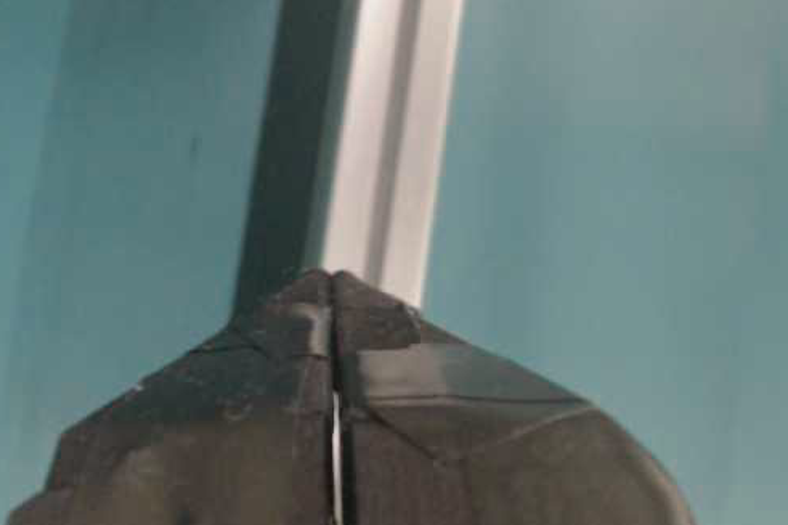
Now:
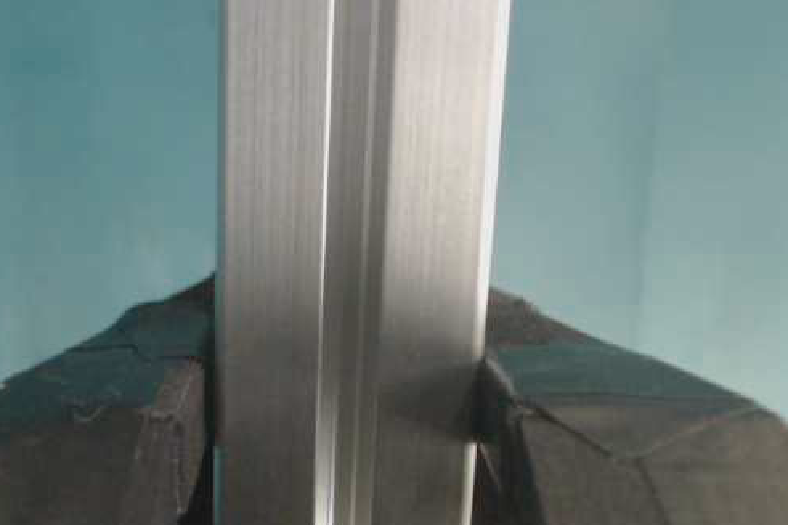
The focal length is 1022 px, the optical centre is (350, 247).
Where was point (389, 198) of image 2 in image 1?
moved
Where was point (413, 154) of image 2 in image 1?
moved
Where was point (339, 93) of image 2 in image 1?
moved
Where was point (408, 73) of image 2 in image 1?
moved
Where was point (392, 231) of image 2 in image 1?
moved
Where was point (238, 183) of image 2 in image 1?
moved
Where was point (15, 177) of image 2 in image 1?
out of view
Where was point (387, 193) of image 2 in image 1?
moved
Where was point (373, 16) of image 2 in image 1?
moved
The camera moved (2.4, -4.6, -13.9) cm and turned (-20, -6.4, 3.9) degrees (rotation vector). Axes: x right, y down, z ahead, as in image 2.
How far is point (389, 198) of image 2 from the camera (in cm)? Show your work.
In image 1: it moved, so can't triangulate
Depth by eye ≈ 10.8 cm
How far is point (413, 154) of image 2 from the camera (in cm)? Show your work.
In image 1: it moved, so can't triangulate
Depth by eye ≈ 10.8 cm
